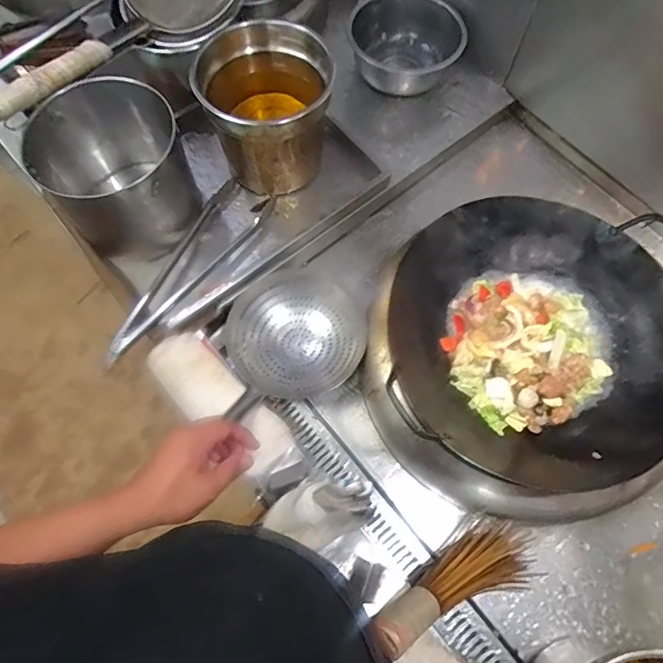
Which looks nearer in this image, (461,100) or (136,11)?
(136,11)

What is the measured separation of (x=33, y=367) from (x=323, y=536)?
1.29m

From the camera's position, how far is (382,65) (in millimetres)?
1090

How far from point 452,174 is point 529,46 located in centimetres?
28.3

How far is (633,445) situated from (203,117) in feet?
3.25

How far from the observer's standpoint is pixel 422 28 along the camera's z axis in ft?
3.49

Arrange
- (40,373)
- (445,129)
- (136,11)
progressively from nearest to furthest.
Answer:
(136,11), (445,129), (40,373)

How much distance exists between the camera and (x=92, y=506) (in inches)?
19.57

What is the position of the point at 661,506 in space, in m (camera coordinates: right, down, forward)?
(0.531, 0.282, 0.811)

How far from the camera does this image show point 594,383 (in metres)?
0.76

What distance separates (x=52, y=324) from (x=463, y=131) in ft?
4.60

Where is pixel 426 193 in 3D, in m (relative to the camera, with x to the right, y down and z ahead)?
(0.200, -0.290, 1.056)

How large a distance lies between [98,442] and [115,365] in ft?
0.79

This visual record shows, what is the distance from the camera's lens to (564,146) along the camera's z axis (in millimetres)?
1085

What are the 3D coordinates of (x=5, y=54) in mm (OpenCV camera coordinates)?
(-650, -551, 1004)

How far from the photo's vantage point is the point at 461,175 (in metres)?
1.07

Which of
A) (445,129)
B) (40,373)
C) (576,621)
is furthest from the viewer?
(40,373)

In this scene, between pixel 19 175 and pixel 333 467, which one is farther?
pixel 19 175

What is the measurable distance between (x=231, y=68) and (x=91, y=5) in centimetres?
46.4

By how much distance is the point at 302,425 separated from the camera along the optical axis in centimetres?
86.8

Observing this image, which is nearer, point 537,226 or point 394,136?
point 537,226

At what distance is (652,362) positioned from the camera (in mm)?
748

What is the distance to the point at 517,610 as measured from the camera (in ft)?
2.53
